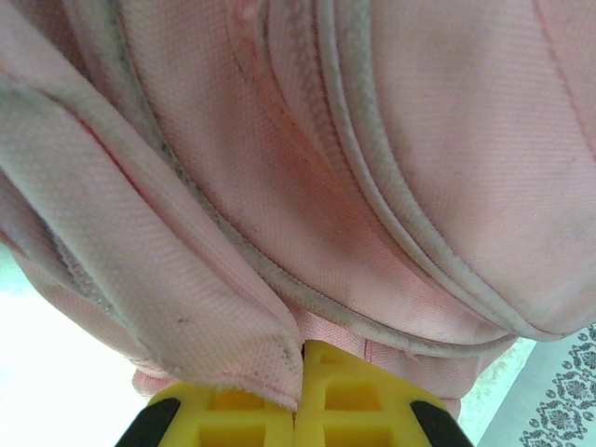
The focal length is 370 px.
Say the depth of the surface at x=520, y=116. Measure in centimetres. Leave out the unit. 8.4
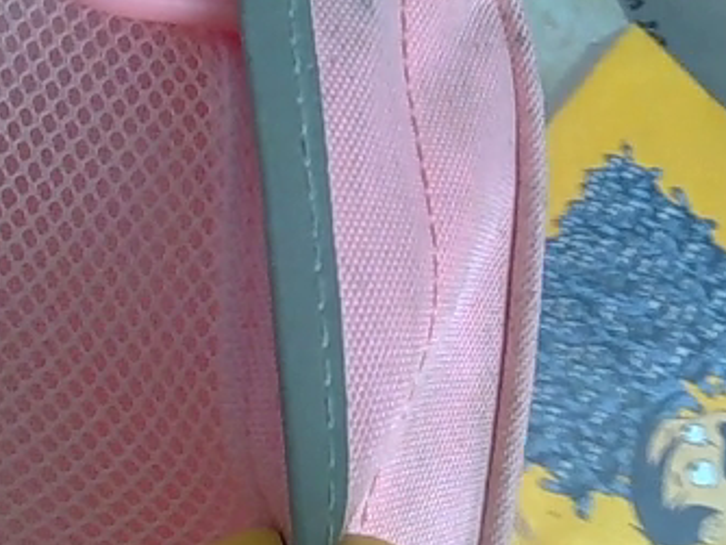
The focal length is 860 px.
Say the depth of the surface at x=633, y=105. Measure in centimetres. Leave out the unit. 25.6
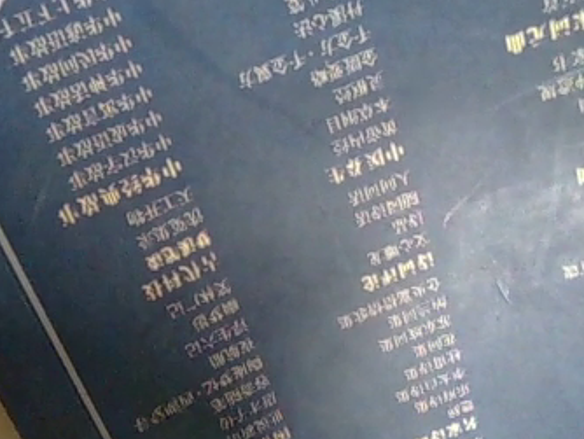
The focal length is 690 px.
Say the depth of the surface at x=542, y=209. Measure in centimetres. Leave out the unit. 10.0
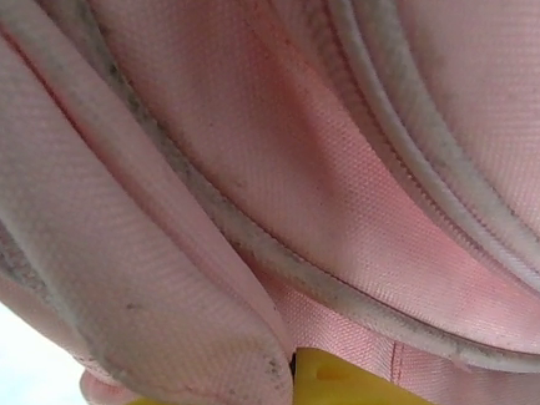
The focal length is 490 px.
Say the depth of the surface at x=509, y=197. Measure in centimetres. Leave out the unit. 9.1
